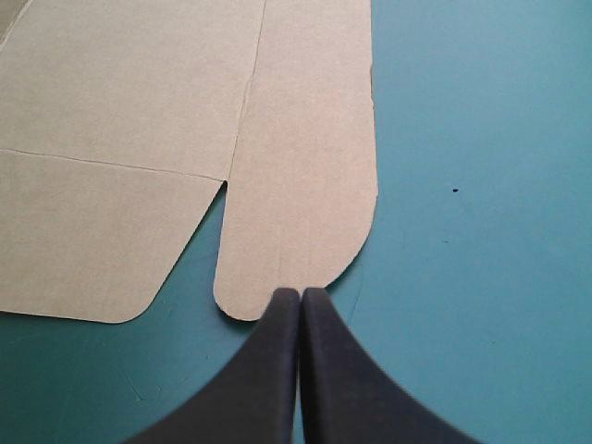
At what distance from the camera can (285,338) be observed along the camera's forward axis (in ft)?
0.299

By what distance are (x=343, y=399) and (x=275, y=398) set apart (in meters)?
0.011

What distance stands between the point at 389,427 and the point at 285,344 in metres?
0.030

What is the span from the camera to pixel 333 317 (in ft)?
0.332

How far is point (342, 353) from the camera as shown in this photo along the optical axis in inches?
3.39

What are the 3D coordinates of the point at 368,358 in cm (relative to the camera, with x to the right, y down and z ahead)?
(1.4, 3.0, 8.6)

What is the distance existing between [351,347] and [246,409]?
1.12 inches

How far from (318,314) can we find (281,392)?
0.030 m

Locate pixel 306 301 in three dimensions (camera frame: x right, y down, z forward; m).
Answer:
(0.003, 0.024, 0.109)

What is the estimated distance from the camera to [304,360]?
9.7 cm

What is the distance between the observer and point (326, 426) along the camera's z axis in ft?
0.206

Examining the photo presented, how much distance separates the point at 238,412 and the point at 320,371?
0.019 meters

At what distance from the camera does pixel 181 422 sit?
0.208 ft

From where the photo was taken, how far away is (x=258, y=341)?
0.090m

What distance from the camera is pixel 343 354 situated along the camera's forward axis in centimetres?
8.6

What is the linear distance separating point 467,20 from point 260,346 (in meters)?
0.348

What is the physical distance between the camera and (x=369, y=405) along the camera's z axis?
6.9cm

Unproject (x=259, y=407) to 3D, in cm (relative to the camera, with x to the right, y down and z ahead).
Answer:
(-0.5, 3.0, 6.8)
